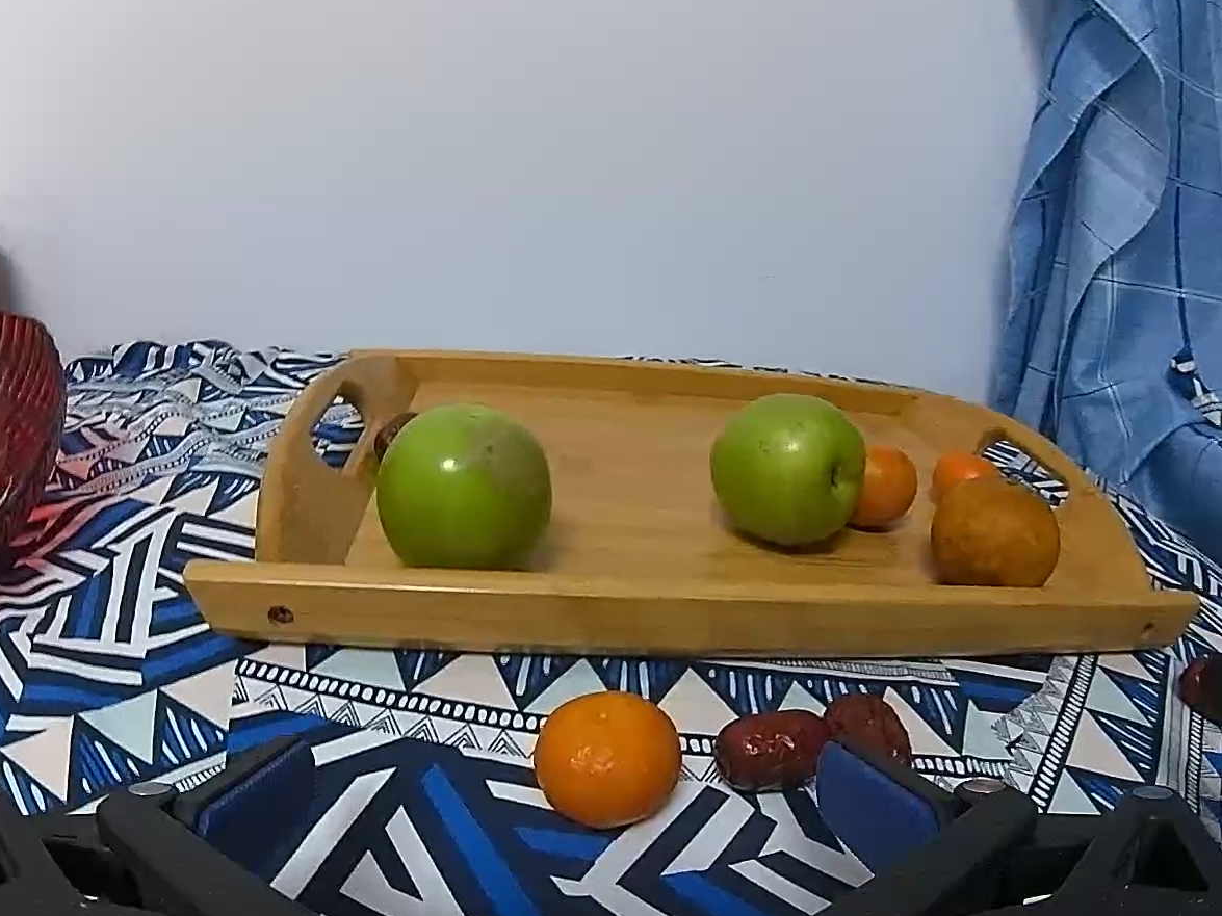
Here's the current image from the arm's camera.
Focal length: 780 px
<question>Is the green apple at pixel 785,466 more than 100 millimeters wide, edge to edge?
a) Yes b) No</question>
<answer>b) No</answer>
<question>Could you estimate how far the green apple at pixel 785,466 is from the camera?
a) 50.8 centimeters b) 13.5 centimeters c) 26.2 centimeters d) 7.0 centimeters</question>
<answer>c) 26.2 centimeters</answer>
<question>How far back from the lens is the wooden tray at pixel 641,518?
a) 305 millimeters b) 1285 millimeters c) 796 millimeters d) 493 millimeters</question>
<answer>a) 305 millimeters</answer>
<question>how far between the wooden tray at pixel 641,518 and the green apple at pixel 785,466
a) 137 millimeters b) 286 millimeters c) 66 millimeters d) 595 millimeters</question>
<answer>c) 66 millimeters</answer>
